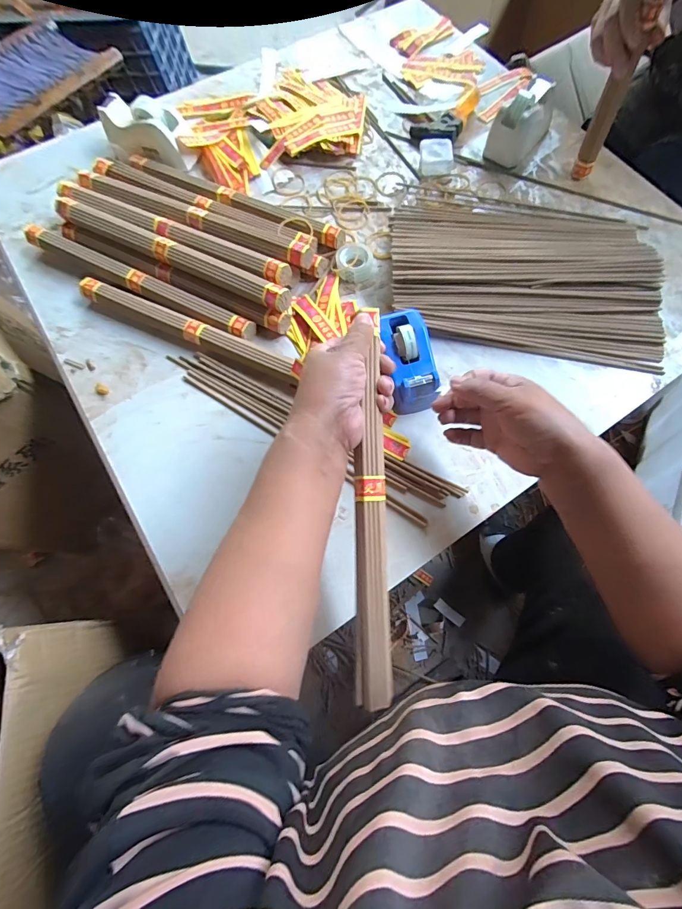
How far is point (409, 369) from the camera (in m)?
0.40
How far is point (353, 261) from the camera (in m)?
0.48
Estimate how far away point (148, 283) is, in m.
0.46
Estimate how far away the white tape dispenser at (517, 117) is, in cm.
55.5
